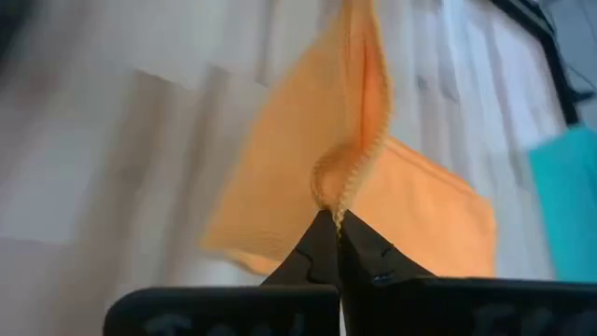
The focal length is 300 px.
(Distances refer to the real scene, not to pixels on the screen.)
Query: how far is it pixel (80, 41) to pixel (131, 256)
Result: 132 mm
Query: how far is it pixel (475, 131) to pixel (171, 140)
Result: 356 mm
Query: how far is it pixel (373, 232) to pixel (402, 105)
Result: 265 mm
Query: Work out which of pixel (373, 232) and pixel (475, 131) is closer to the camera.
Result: Pixel (373, 232)
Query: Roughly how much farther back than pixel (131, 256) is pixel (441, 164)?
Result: 161 mm
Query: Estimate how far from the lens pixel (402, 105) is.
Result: 320 mm
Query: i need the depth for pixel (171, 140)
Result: 190 mm
